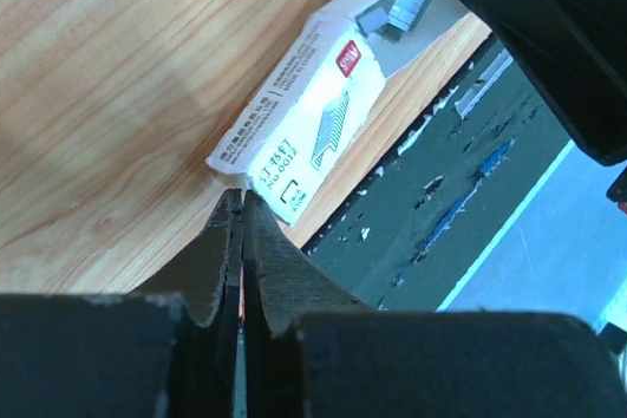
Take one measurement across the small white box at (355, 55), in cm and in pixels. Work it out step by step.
Actual size ≈ 3.1 cm
Edges: (309, 17), (386, 80)
Apparent size = √((386 − 309)² + (80 − 17)²) = 99 px
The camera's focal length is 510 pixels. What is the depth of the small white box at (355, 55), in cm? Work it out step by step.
Distance = focal length × actual size / apparent size = 510 × 3.1 / 99 = 16.0 cm
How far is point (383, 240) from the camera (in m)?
0.221
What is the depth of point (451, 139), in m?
0.224
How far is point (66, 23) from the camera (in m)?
0.113
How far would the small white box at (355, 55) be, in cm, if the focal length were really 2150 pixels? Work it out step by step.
Distance = focal length × actual size / apparent size = 2150 × 3.1 / 99 = 67.3 cm
